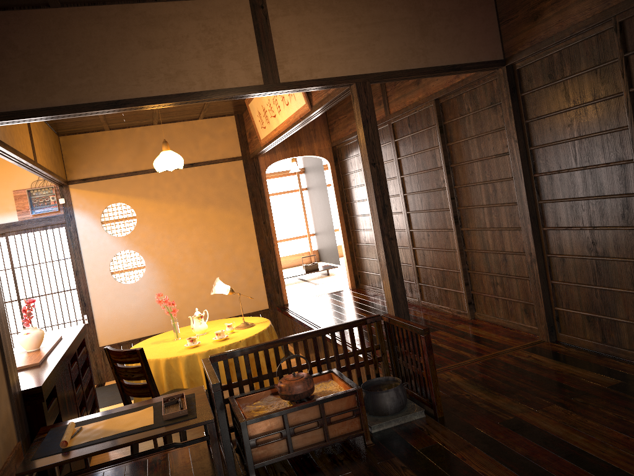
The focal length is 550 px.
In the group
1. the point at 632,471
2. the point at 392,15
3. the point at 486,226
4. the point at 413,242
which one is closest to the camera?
the point at 632,471

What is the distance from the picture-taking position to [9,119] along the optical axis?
297 centimetres

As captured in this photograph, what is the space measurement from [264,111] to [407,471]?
414 cm

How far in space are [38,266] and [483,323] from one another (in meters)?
6.57

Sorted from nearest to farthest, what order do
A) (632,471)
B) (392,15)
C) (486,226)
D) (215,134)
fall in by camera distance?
1. (632,471)
2. (392,15)
3. (486,226)
4. (215,134)

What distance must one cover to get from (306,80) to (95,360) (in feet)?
16.0

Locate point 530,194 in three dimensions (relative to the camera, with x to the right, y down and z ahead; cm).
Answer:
(153, -20, 393)

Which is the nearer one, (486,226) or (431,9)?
(431,9)

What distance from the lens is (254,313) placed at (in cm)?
725

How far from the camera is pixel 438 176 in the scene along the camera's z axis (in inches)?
200

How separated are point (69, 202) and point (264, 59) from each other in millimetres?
4261

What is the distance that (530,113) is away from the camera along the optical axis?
3839mm

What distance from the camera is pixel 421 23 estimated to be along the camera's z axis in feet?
12.2

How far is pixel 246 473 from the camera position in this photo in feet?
9.04

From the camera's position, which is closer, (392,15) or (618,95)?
(618,95)

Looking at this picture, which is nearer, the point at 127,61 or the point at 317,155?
the point at 127,61

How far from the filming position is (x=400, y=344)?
11.1 feet

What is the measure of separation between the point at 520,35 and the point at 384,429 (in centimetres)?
269

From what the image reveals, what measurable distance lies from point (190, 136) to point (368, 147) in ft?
13.3

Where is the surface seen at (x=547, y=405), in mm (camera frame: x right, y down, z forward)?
(1235, 979, 2940)

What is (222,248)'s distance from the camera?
7.15 m

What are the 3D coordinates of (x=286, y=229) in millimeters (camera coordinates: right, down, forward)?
(-879, 220, 16068)

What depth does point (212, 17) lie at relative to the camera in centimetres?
330
